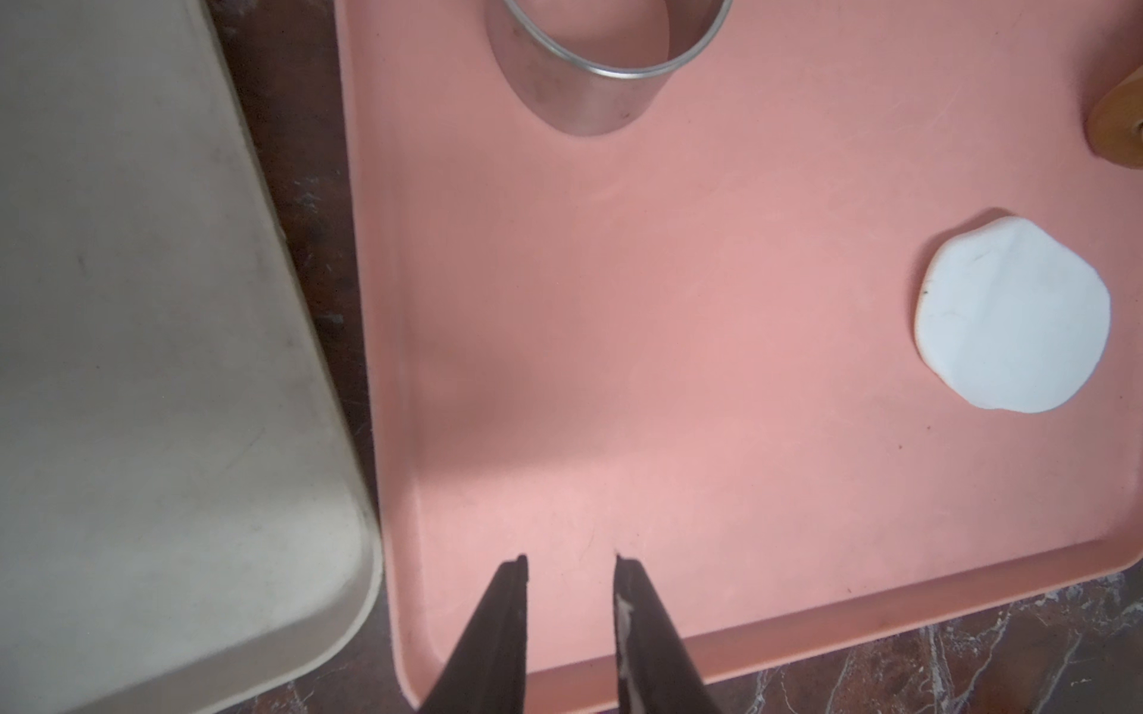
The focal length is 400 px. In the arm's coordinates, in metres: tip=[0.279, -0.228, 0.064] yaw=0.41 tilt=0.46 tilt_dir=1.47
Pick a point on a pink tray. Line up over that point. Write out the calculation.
Pink tray: at (652, 382)
Going straight down, the gripper lands at: (536, 494)
Offset right in the picture ≈ 0.044 m
Offset up in the picture ≈ 0.036 m
Picture right, in the arm's axes = (cos(yaw), sin(yaw)) = (cos(0.41), sin(0.41)) = (0.917, 0.399)
Picture up, in the arm's axes = (-sin(yaw), cos(yaw)) = (-0.399, 0.917)
Move = offset right * picture right + offset up * picture up = 0.044 * (0.917, 0.399) + 0.036 * (-0.399, 0.917) = (0.026, 0.051) m
New position = tip + move = (0.279, -0.228) + (0.026, 0.051) = (0.305, -0.177) m
Distance to move = sqrt(0.026^2 + 0.051^2) = 0.057 m
Lined up to begin with (within 0.02 m)? 0.057 >= 0.02, so no
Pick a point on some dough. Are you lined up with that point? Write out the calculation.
Dough: at (1014, 306)
Going straight down, the gripper lands at: (536, 494)
Offset right in the picture ≈ 0.217 m
Offset up in the picture ≈ 0.065 m
Picture right, in the arm's axes = (cos(yaw), sin(yaw)) = (cos(0.41), sin(0.41)) = (0.917, 0.399)
Picture up, in the arm's axes = (-sin(yaw), cos(yaw)) = (-0.399, 0.917)
Move = offset right * picture right + offset up * picture up = 0.217 * (0.917, 0.399) + 0.065 * (-0.399, 0.917) = (0.173, 0.146) m
New position = tip + move = (0.279, -0.228) + (0.173, 0.146) = (0.452, -0.082) m
Distance to move = sqrt(0.173^2 + 0.146^2) = 0.226 m
Lined up (within 0.02 m)? 0.226 >= 0.02, so no
